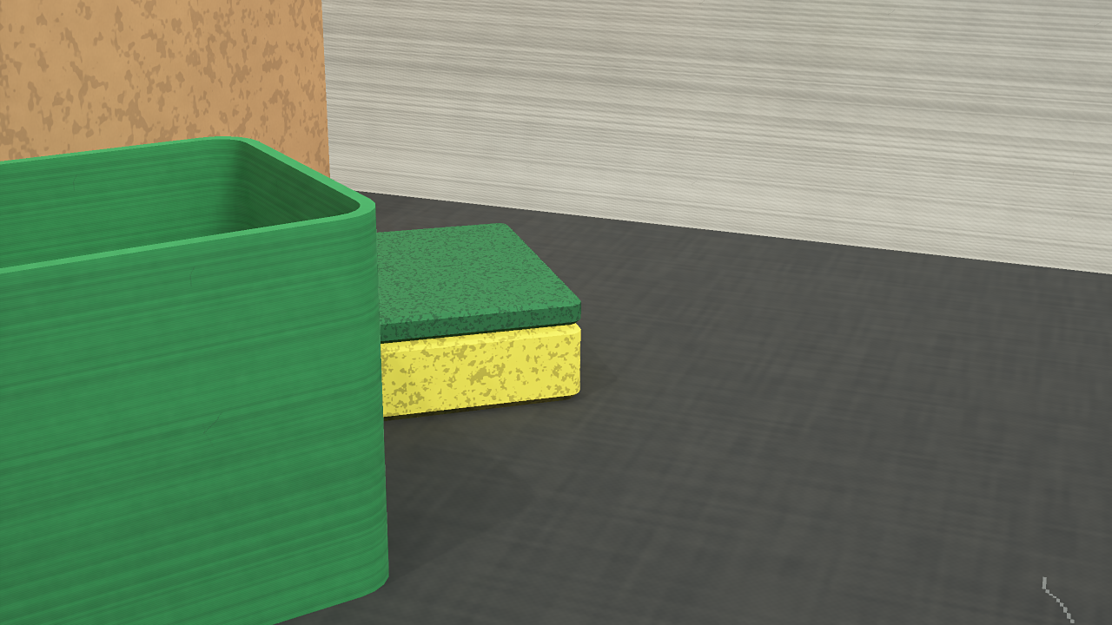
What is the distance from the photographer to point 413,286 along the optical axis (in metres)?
0.33

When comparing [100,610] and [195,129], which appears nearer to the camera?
[100,610]

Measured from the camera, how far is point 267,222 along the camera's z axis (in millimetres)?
273

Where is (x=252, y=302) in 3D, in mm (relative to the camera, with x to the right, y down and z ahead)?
(-48, -2, 220)

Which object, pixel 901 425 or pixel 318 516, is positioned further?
pixel 901 425

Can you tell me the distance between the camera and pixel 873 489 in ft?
0.95

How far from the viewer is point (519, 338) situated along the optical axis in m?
0.32

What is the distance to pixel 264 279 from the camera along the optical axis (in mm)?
220

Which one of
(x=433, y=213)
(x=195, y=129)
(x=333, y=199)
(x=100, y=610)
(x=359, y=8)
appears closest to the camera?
(x=100, y=610)

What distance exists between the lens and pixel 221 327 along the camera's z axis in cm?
21.9

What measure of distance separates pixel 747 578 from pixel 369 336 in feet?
0.27

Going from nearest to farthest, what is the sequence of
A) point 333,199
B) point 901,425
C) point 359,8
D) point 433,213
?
point 333,199 < point 901,425 < point 433,213 < point 359,8

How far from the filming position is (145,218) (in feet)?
0.90

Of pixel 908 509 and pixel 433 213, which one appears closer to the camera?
pixel 908 509

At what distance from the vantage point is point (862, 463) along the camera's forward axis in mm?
302

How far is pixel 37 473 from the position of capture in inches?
8.23

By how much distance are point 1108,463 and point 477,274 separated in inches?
5.94

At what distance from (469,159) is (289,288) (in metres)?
0.43

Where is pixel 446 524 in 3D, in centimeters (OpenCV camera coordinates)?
(-2.2, 4.2, 27.4)

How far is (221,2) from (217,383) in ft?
0.67

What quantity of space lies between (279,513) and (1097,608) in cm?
14.5

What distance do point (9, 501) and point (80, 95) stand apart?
0.15 meters

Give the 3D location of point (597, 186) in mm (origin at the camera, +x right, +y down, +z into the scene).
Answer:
(19, -58, 634)
